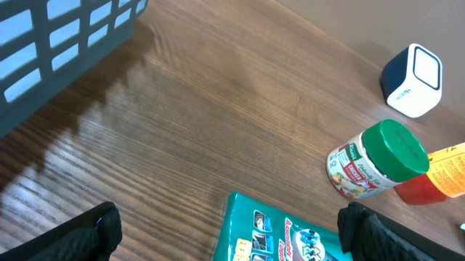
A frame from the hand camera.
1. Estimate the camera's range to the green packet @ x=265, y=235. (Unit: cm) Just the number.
19.5
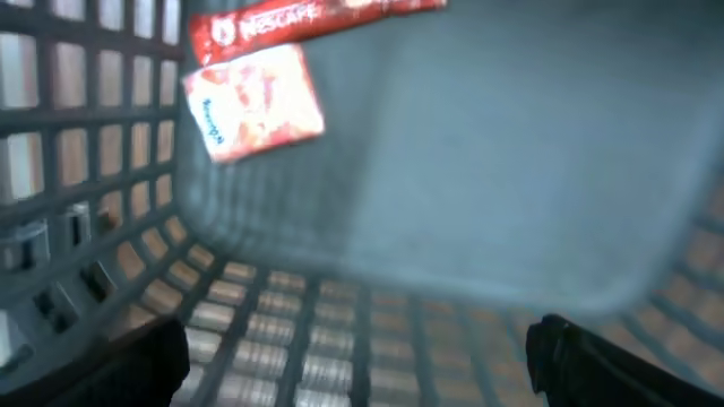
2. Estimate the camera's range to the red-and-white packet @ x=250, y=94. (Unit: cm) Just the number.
21.6
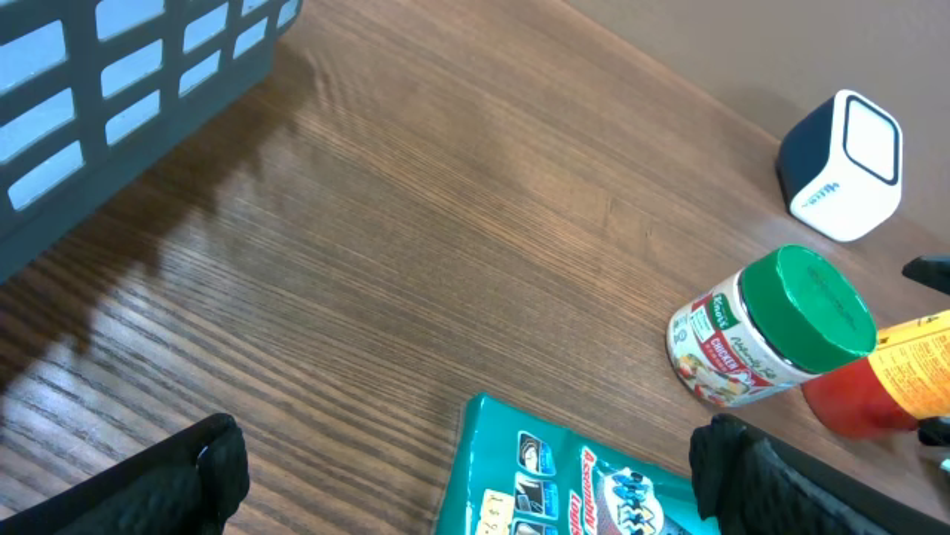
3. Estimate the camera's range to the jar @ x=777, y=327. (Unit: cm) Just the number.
23.8
